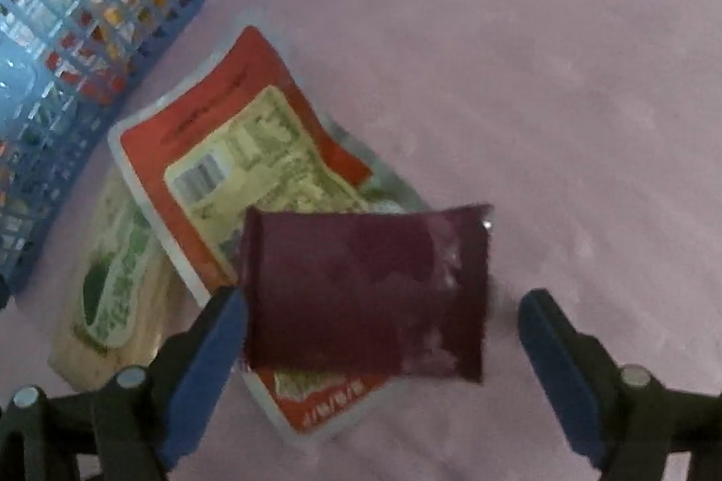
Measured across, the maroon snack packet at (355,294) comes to 5 centimeters.
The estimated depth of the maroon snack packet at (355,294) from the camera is 11 centimeters.
